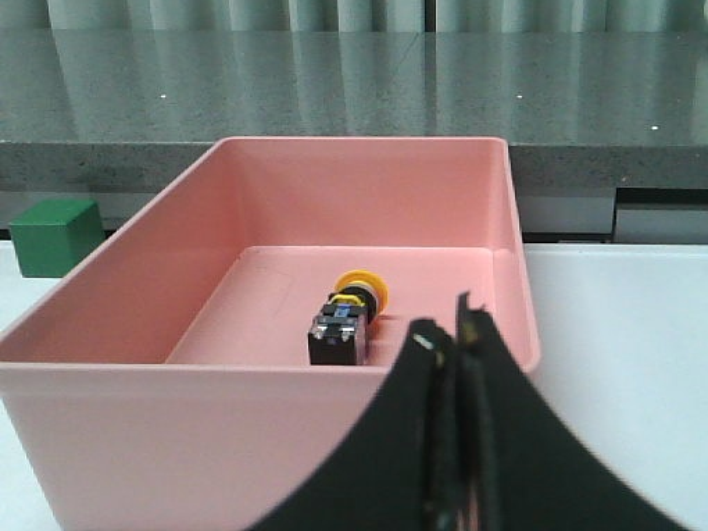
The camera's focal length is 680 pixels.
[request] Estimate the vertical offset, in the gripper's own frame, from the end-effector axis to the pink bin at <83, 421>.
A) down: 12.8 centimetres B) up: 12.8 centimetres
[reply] A
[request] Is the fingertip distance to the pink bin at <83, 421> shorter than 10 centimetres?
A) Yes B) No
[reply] B
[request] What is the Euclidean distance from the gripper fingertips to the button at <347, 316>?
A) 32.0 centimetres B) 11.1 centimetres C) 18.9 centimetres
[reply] A
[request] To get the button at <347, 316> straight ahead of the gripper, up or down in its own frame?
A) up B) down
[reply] B
